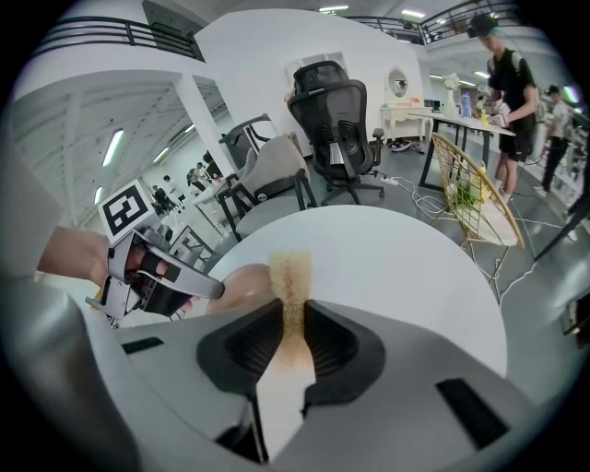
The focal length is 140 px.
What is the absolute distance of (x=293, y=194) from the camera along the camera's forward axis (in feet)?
5.971

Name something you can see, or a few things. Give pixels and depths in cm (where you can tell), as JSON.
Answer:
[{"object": "gold wire rack", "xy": [470, 184]}, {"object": "sponge", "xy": [290, 272], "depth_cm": 10.7}, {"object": "bowl", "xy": [242, 283]}]

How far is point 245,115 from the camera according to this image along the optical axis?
2.189 metres

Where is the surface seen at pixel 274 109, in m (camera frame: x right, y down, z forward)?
(-0.420, -2.364, 2.095)

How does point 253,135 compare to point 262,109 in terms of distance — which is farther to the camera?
point 262,109

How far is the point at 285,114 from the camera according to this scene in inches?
85.17

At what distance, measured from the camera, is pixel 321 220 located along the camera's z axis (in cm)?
27.2

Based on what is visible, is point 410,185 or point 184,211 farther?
point 184,211

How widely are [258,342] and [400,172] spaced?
2088 mm

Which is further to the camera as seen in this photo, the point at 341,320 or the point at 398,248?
the point at 398,248

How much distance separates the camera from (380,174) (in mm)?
1511

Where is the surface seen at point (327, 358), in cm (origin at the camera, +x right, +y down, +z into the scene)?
(2.1, 8.2, 7.2)

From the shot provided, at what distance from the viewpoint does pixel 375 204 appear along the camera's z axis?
3.934ft

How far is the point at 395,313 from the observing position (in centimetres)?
12.8

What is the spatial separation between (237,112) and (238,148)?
1576 millimetres

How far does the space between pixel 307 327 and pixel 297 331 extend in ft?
0.036

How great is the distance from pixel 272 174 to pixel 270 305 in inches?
37.16

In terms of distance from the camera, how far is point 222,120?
274.4 centimetres
